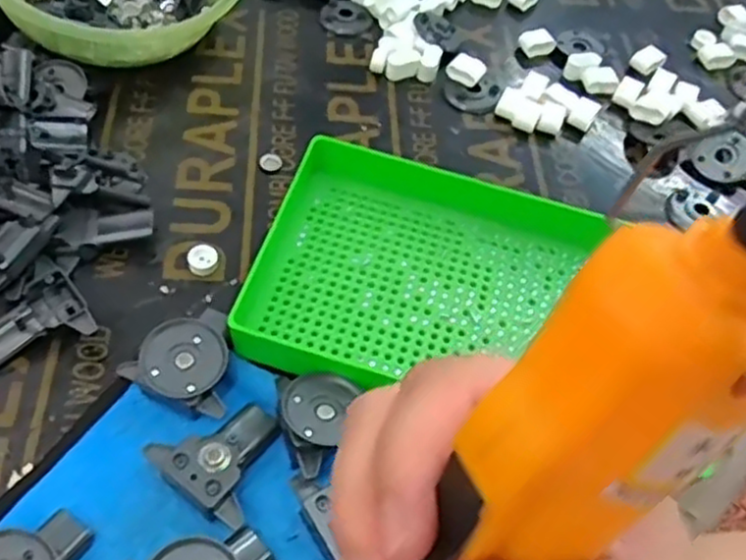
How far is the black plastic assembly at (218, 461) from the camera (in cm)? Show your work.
Opposite edges: (146, 446), (242, 527)
Actual span ≈ 6.1 cm
Span in pixels = √((242 - 146)² + (527 - 446)²) = 126 px
Focal length ≈ 740 px
Depth = focal length × actual span / span in pixels = 740 × 6.1 / 126 = 35.8 cm
